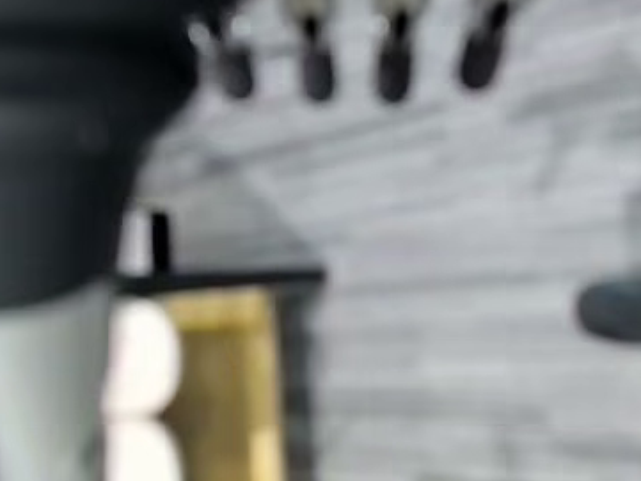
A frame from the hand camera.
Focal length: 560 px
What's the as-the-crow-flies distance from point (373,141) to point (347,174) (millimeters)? Close to 61 mm.
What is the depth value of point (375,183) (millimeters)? 754 mm.
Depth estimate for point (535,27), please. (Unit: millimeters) Close to 653 mm.
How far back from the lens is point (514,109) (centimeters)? Looks like 66.3 cm.
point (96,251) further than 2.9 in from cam yes
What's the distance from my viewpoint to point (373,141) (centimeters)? Close to 75.6 cm.
